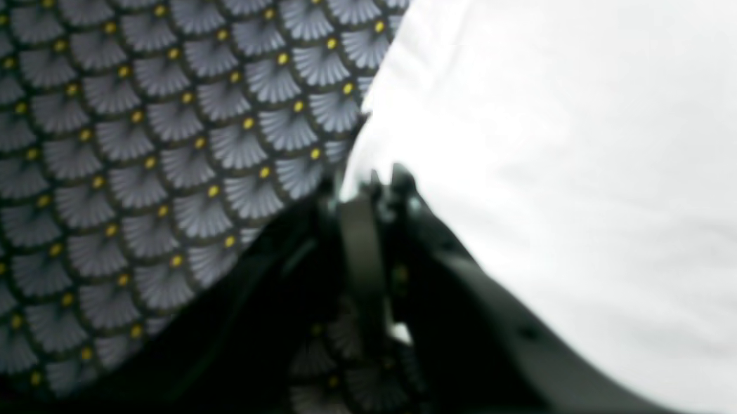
Measured from the camera, the surface at (169, 44) is 21.2 centimeters away.
The surface at (107, 250) lies at roughly 19.4 centimeters from the camera.
Looking through the camera, the surface at (407, 149) is about 20.6 centimeters away.
The segment joining the surface at (219, 15) and the surface at (407, 149) has a length of 13.1 centimeters.
From the surface at (169, 44) to the surface at (345, 10) it is 10.1 centimeters.
The depth of the surface at (345, 10) is 21.6 centimeters.
The camera is separated from the surface at (147, 157) by 20.2 centimeters.
